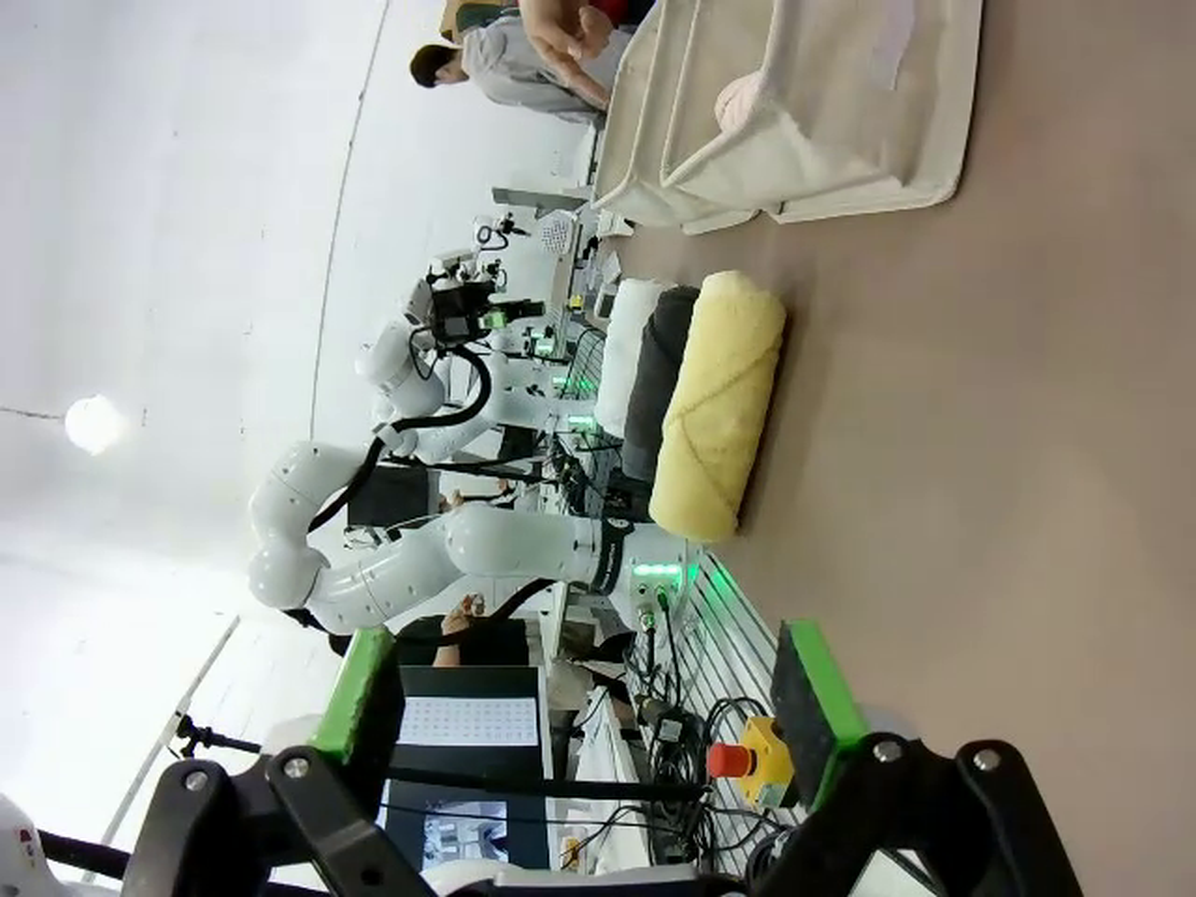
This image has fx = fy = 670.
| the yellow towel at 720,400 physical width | 3.2 in |
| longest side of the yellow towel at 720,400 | 8.8 in |
